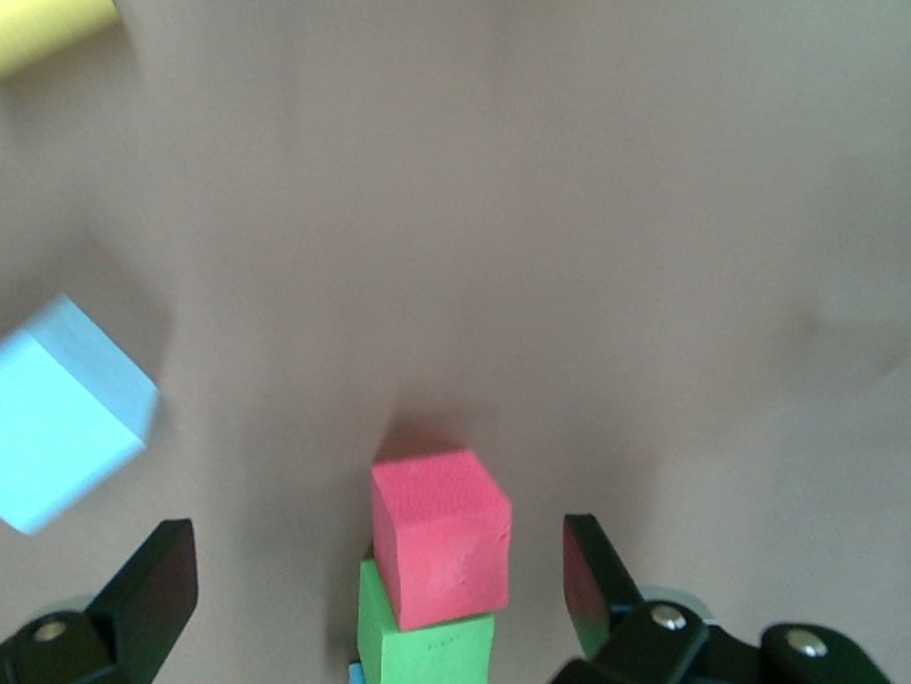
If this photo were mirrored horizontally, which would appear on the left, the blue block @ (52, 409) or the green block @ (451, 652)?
the green block
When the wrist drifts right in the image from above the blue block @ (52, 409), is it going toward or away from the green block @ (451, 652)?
toward
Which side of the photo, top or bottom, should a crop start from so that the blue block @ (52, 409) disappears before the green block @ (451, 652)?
top
